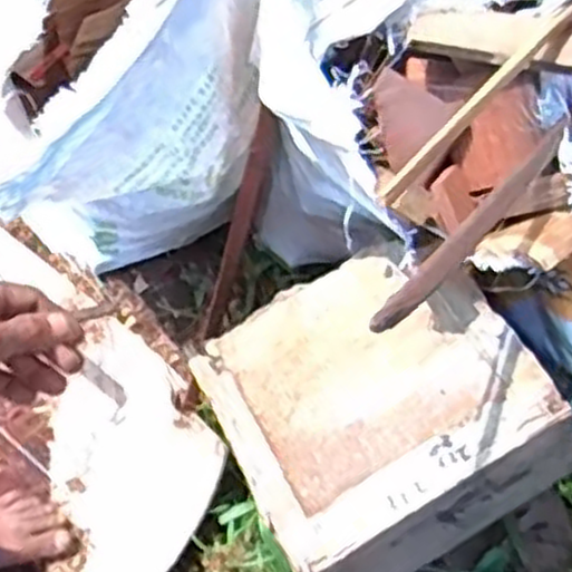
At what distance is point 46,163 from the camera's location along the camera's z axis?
0.653m

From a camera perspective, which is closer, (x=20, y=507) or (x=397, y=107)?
(x=397, y=107)

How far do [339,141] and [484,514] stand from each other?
35.4 centimetres

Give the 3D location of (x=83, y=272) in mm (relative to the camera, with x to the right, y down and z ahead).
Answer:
(-266, -17, 1149)

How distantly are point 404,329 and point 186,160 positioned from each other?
24.2 cm

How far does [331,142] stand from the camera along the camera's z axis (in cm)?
70.8

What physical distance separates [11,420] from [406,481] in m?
0.605

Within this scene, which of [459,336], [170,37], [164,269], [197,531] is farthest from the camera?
[164,269]

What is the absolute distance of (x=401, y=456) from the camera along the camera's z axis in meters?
0.722

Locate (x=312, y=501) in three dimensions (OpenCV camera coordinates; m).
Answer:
(0.022, 0.180, 0.726)

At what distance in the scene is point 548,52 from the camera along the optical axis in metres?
0.737

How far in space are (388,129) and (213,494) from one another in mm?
501

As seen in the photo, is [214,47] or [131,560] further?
[131,560]

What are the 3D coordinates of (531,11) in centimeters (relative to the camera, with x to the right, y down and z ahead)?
(21.6, -24.1, 76.9)

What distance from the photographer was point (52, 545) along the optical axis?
1.058m

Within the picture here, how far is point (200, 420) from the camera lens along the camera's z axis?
101.8cm

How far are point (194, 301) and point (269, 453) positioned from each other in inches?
16.94

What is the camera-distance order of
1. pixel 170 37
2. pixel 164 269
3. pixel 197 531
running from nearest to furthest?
pixel 170 37, pixel 197 531, pixel 164 269

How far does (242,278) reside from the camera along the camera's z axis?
114.5 centimetres

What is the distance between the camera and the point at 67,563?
3.500 feet

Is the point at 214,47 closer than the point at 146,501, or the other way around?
the point at 214,47

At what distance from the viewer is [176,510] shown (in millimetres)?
1069

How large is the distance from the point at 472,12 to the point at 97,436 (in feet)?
2.258
